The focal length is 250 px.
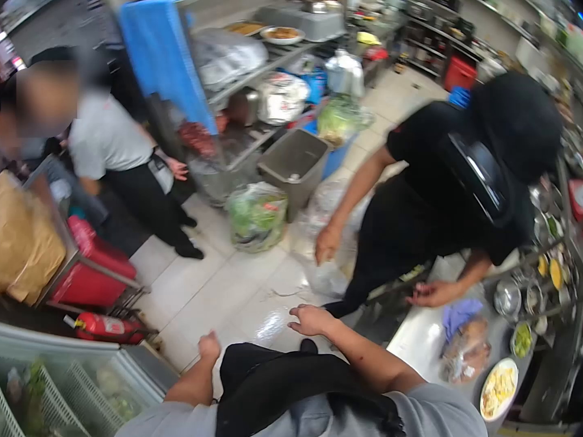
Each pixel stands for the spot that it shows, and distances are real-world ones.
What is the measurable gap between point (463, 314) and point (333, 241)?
56.4 cm

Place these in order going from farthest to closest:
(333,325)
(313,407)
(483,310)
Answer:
(483,310), (333,325), (313,407)

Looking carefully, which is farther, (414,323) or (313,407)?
(414,323)

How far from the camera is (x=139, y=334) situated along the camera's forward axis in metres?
1.128

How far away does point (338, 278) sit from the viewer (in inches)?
57.53

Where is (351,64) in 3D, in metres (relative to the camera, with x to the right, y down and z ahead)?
(0.434, -1.016, 1.410)

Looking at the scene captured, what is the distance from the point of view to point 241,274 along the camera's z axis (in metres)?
1.564

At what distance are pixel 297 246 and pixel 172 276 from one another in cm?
87.1

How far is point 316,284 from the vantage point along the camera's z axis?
4.936 ft

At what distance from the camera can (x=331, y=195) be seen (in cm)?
144.9

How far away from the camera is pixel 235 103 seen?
1.246m

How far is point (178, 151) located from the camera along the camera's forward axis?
53.49 inches

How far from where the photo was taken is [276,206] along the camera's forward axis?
139.2cm

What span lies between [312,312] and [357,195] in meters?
0.361

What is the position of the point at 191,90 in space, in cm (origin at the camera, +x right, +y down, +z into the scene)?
(-35.0, -47.1, 77.3)

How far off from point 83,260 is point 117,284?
44.6 cm

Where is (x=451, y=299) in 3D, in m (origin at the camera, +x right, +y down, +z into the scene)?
(0.448, 0.216, 0.560)

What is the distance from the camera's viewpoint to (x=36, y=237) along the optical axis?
592 mm

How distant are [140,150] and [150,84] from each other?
1.409 feet

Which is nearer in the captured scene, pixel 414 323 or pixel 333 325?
pixel 333 325

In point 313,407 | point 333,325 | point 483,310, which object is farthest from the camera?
point 483,310

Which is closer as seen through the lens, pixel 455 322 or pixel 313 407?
pixel 313 407

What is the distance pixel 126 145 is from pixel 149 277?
1123 mm
